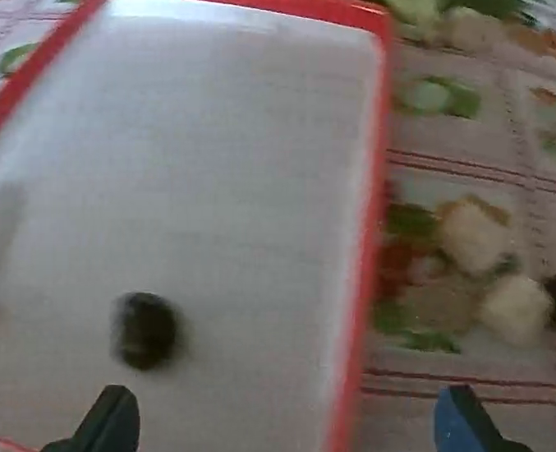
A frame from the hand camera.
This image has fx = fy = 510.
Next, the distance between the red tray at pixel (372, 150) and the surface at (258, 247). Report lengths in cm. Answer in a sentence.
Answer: The red tray at pixel (372, 150) and the surface at (258, 247) sit about 7.4 centimetres from each other.
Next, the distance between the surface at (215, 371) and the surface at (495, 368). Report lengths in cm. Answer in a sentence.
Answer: The surface at (215, 371) and the surface at (495, 368) sit about 11.5 centimetres from each other.
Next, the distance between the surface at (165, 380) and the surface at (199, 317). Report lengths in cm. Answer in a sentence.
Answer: The surface at (165, 380) and the surface at (199, 317) sit about 3.0 centimetres from each other.
